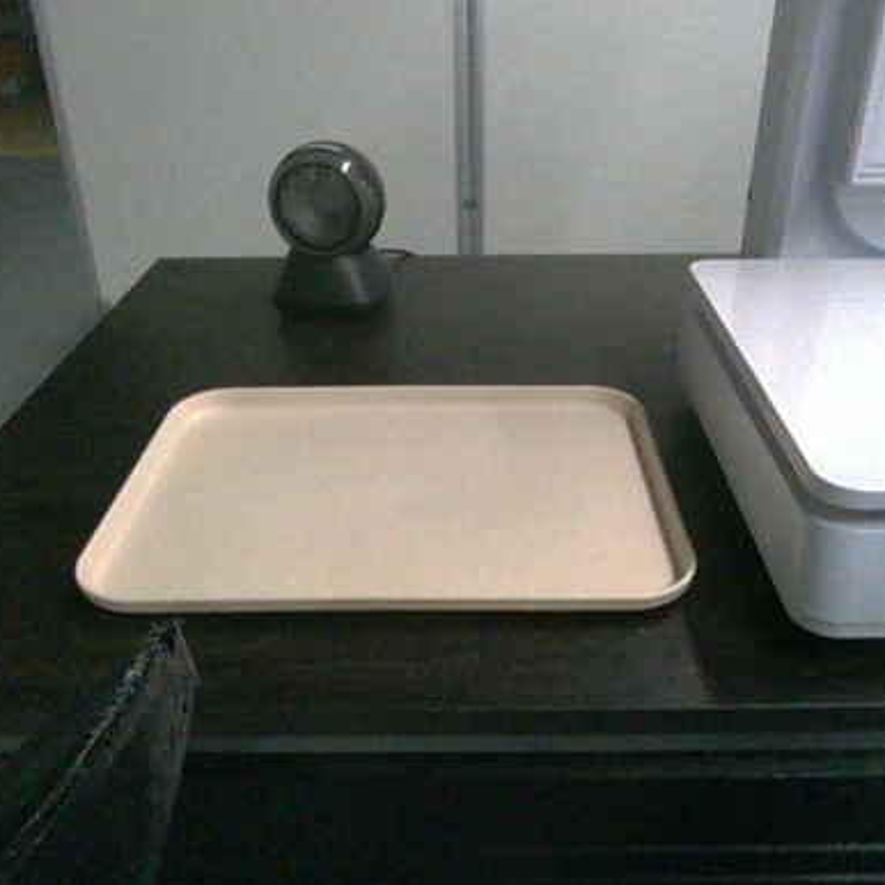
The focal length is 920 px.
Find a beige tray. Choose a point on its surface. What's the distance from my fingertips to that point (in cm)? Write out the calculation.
Where the fingertips would meet: at (564, 666), depth ≈ 10.0 cm
Beige tray: at (489, 496), depth ≈ 51.0 cm
Ahead = object depth - fingertip depth = 51.0 - 10.0 = 41.0 cm
Right of the fingertips ≈ -0.6 cm
Down from the fingertips ≈ -0.1 cm
Total distance = √(ahead² + right² + down²) = √(41.0² + (-0.6)² + (-0.1)²) = 41.0 cm
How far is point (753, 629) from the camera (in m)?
0.418
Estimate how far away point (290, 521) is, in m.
0.493
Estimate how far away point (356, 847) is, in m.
0.400
